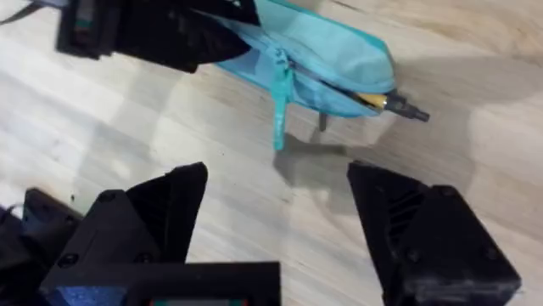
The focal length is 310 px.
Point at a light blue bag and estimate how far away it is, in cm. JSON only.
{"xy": [310, 53], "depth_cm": 23.1}
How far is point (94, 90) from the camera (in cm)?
41.2
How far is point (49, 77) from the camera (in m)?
0.43
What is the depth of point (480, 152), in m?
0.28
